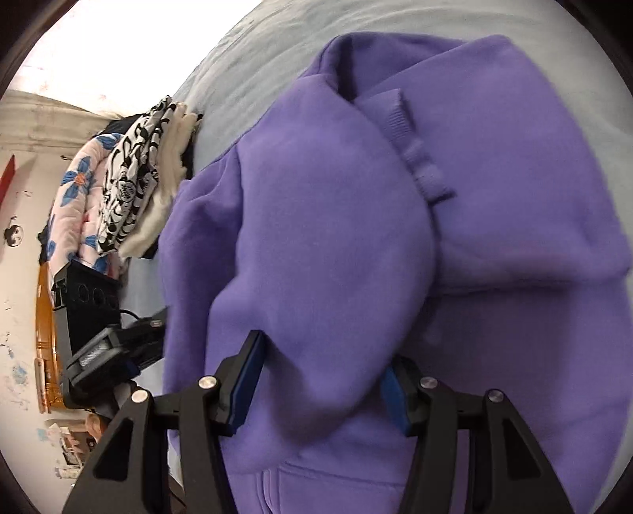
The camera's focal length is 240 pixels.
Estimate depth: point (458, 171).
10.8 centimeters
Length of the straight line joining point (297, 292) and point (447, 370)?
8.5 centimeters
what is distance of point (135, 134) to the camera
33.4 centimeters
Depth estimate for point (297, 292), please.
11.1 centimeters
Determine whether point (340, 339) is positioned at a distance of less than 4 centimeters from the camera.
no
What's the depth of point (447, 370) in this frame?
10.2 centimeters
